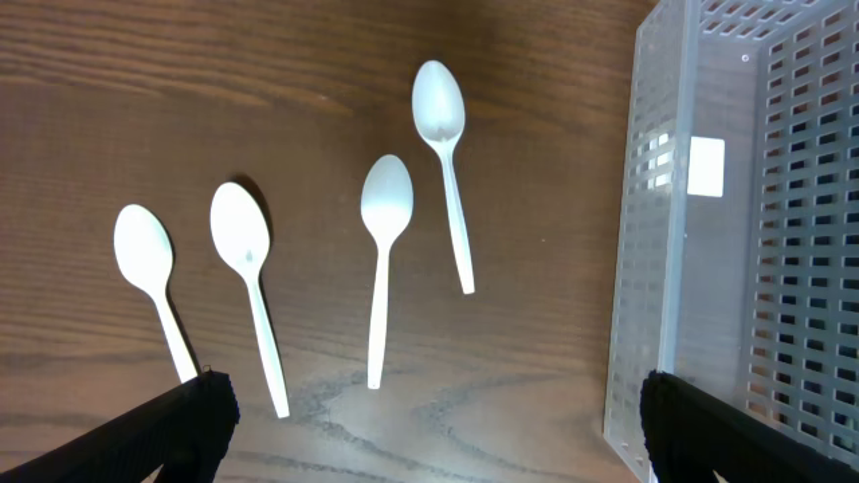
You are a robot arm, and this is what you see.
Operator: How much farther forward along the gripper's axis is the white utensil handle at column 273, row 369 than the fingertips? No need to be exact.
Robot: It's 167 mm.
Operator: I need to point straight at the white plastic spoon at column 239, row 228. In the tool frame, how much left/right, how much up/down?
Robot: You'd move 135 mm to the left and 53 mm down.
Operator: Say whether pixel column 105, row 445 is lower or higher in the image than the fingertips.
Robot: In the image, pixel column 105, row 445 appears lower than the fingertips.
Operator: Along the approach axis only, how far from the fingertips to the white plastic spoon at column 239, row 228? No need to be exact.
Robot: Something like 207 mm.
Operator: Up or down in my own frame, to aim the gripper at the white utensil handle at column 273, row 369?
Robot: Shift down.
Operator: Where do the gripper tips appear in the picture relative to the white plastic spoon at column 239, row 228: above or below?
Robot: The gripper tips appear below the white plastic spoon at column 239, row 228 in the picture.
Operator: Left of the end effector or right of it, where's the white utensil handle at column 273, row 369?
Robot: Left!
